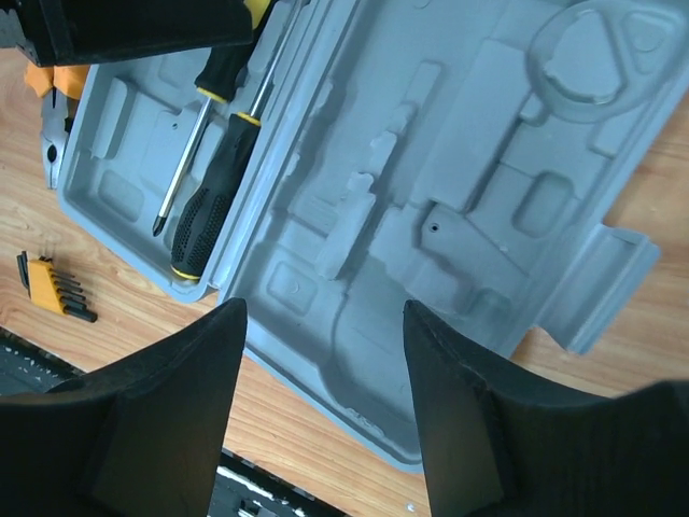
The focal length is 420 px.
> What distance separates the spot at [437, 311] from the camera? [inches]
The spot at [437, 311] sits about 6.6 in away.
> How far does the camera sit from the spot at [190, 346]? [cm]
I'd estimate 9.9 cm.
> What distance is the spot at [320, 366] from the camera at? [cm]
I'd estimate 18.7 cm.
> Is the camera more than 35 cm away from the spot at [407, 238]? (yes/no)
no
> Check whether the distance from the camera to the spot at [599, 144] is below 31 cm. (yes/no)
yes
